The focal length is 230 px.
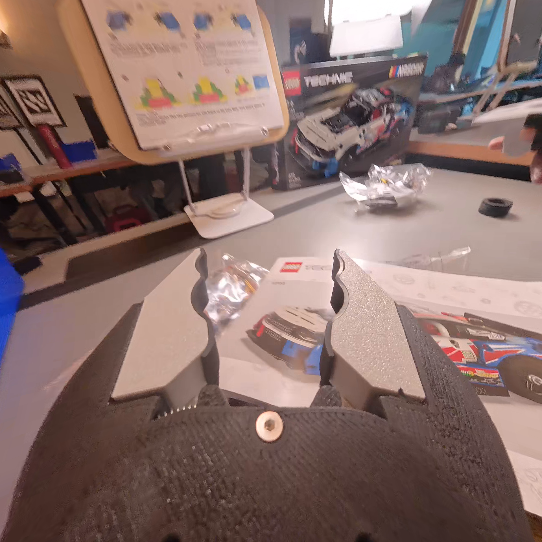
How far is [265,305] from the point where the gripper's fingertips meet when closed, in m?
0.098

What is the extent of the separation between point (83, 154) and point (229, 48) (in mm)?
1487

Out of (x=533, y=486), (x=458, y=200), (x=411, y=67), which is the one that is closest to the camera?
(x=533, y=486)

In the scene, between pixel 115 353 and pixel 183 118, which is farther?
pixel 183 118

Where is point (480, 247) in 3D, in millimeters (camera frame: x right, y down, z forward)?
(325, -37, 353)

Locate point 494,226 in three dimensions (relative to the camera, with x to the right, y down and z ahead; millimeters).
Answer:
(391, -78, 397)

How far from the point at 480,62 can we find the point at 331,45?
5097 mm

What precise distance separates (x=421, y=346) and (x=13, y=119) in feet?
9.608

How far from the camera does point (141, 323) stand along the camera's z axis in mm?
80

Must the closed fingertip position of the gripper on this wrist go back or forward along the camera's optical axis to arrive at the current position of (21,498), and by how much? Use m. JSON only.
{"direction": "back", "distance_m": 0.109}

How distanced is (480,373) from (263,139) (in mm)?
491

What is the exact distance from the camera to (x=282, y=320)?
0.211m

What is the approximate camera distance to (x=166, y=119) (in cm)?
38.9

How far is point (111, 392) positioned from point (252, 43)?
1.934 ft

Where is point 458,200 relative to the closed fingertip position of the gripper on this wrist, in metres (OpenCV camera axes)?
(0.404, -0.137, 0.337)

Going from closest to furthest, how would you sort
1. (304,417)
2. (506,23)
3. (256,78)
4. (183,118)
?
(304,417) < (183,118) < (256,78) < (506,23)

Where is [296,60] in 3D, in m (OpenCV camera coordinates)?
(0.068, -0.555, 0.599)

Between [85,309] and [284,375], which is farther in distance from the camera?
[85,309]

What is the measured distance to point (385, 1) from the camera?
536mm

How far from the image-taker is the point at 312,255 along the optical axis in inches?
14.91

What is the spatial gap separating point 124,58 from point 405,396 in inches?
21.08

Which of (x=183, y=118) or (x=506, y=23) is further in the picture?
(x=506, y=23)

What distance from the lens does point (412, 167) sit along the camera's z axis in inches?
18.99

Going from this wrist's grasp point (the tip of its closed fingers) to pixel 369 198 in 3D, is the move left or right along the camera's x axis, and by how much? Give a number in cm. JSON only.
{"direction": "right", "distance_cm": 20.0}

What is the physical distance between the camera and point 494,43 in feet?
11.032

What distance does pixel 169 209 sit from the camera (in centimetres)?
219.7

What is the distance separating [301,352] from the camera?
178mm
